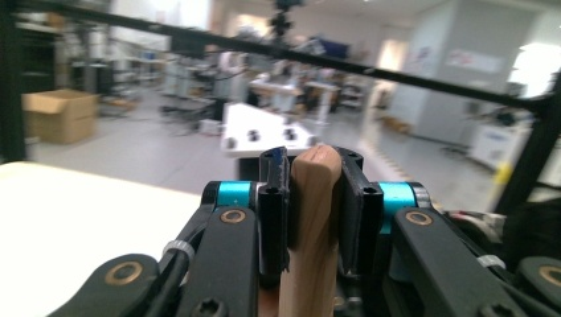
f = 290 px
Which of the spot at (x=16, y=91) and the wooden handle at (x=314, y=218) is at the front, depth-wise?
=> The wooden handle at (x=314, y=218).
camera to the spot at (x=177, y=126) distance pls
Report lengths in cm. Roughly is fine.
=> 337 centimetres.
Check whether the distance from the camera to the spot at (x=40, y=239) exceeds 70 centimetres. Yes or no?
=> No.
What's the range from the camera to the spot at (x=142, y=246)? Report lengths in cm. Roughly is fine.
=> 45 centimetres.
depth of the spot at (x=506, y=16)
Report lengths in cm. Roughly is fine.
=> 440 centimetres.
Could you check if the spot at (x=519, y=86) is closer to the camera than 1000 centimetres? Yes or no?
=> Yes.
